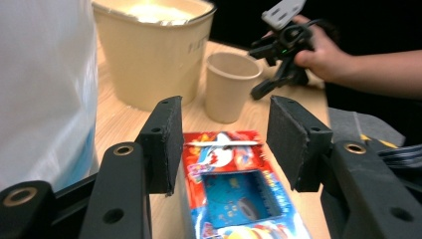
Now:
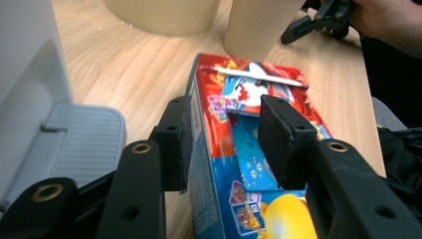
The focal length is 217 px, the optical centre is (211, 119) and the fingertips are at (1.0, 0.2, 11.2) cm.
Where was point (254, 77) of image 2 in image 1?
[220, 145]
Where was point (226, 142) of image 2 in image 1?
[200, 197]
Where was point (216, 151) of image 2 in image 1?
[193, 204]
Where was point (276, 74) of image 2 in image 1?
[237, 138]
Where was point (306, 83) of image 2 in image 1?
[261, 141]
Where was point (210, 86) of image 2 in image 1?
[189, 157]
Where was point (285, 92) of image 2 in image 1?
[245, 150]
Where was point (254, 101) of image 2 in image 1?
[222, 162]
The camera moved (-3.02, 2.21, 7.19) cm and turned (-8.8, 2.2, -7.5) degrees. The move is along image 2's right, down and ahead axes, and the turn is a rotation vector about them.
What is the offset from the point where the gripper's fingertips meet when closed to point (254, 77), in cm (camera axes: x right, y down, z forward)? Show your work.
In image 1: (220, 145)
Lens distortion: small
With the camera's turn undone = (220, 145) rotated by (8.8, -2.2, 7.5) degrees = (210, 112)
Disparity in x = 210 - 254 = -44 px
Pixels from centre = 210 - 211 = -1 px
Depth = (focal length * move right - pixels from centre * move ahead) / disparity = (217 * (-3.02) - (-1) * 7.19) / (-44) = (-655.34 - (-7.19)) / (-44) = -648.15 / (-44) = 14.7 cm
Right of the camera = (x - centre x) * depth / focal length = (254 - 211) * 14.7 / 217 = 2.9 cm
Down from the camera = (y - centre y) * depth / focal length = (77 - 119) * 14.7 / 217 = -2.8 cm
Offset = (right, down, depth) - fingertips = (2.9, -2.8, 14.7) - (1.0, 0.2, 11.2) = (1.9, -3.0, 3.5) cm
Is that point where the fingertips would close? no
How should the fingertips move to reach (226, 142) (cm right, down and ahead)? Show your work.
In image 1: (200, 197)
Lens distortion: small
With the camera's turn undone = (200, 197) rotated by (8.8, -2.2, 7.5) degrees = (185, 159)
Disparity in x = 185 - 226 = -41 px
Pixels from centre = 185 - 211 = -26 px
Depth = (focal length * move right - pixels from centre * move ahead) / disparity = (217 * (-3.02) - (-26) * 7.19) / (-41) = (-655.34 - (-186.94)) / (-41) = -468.4 / (-41) = 11.4 cm
Right of the camera = (x - centre x) * depth / focal length = (226 - 211) * 11.4 / 217 = 0.8 cm
Down from the camera = (y - centre y) * depth / focal length = (142 - 119) * 11.4 / 217 = 1.2 cm
Offset = (right, down, depth) - fingertips = (0.8, 1.2, 11.4) - (1.0, 0.2, 11.2) = (-0.2, 1.0, 0.2) cm
Is that point where the fingertips would close? maybe
